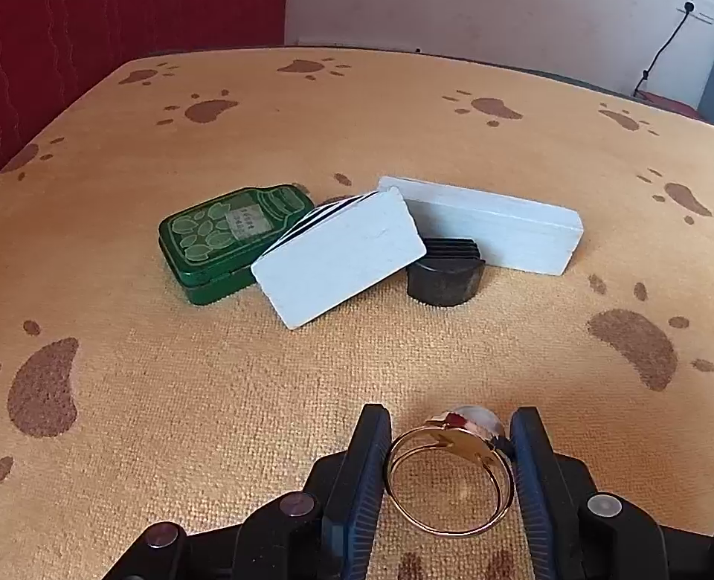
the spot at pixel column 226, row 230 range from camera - 18.0 centimetres
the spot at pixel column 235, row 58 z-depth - 40.2 centimetres
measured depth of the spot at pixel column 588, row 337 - 17.1 centimetres
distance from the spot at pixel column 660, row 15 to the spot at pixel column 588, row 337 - 164.8 centimetres
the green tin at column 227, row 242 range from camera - 17.5 centimetres
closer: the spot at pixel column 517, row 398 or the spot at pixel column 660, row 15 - The spot at pixel column 517, row 398
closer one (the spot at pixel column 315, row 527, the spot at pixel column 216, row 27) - The spot at pixel column 315, row 527
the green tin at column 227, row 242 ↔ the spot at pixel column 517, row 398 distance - 12.3 centimetres
